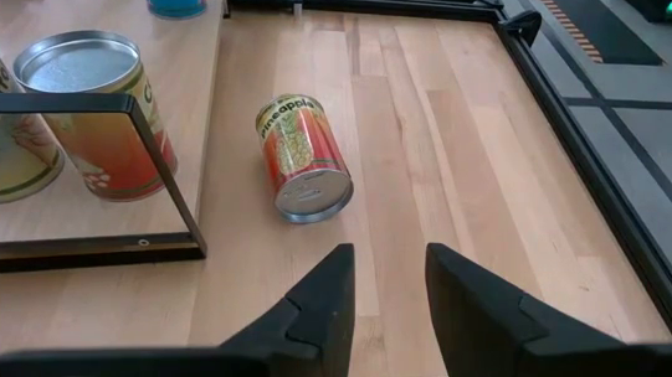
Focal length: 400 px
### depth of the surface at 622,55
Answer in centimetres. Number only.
241.6

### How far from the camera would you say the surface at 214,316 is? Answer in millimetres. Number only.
299

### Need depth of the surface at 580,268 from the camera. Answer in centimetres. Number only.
34.5

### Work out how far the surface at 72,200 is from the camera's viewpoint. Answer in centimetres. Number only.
30.4

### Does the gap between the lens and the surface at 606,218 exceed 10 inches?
yes

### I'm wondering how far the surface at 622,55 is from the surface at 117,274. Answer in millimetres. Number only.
3024

